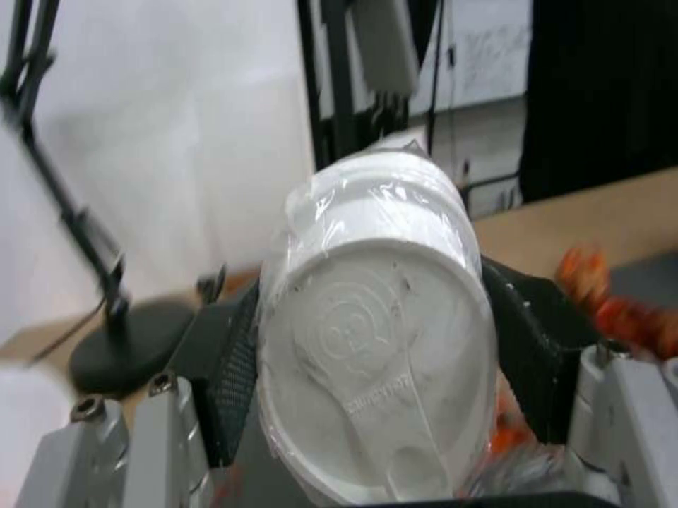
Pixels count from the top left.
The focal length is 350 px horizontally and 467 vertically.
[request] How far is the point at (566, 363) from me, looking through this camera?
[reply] Approximately 0.082 m
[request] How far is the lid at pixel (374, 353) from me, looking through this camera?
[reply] Approximately 0.107 m
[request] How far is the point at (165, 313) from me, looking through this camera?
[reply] Approximately 0.458 m
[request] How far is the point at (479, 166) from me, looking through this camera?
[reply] Approximately 2.576 m
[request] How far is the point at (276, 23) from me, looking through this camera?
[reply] Approximately 0.511 m
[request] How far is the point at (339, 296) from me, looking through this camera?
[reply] Approximately 0.105 m
